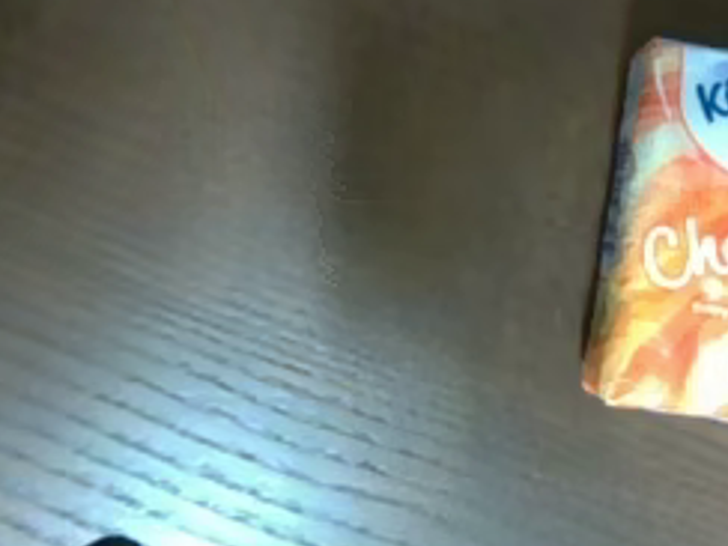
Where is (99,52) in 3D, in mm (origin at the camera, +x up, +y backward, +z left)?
(46, -215, 54)

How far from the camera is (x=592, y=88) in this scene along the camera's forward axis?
21.0 centimetres

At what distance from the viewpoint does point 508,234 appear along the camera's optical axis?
213 millimetres

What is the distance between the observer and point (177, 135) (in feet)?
0.70

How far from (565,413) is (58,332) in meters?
0.11

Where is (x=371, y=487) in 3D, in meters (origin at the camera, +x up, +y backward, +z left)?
(-0.047, -0.218, -0.003)

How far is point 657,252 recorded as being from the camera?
0.18 metres

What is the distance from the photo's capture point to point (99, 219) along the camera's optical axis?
21.7 cm

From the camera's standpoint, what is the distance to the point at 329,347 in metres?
0.22

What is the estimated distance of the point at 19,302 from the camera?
0.22 meters

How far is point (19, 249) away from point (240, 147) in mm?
50

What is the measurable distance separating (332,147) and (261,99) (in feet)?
0.06

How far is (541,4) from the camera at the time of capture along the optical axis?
0.688ft

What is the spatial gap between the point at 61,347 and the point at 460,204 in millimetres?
89

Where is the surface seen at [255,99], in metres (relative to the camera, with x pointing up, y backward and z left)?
(0.037, -0.214, 0.022)

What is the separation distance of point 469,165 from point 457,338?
3.8 cm

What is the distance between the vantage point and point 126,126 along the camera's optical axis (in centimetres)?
21.5

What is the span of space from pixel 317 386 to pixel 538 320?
0.05 metres
